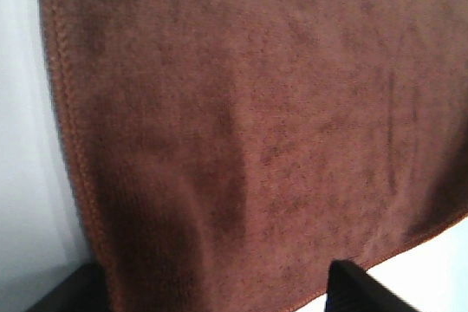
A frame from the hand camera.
### i need the depth for the towel @ (268,139)
Use inches. Answer in a sentence.
The towel @ (268,139) sits about 6.6 inches away.

### lateral/vertical alignment correction for the towel @ (268,139)
Use inches. Answer in a sentence.
It needs 0.9 inches to the right and 1.1 inches up.

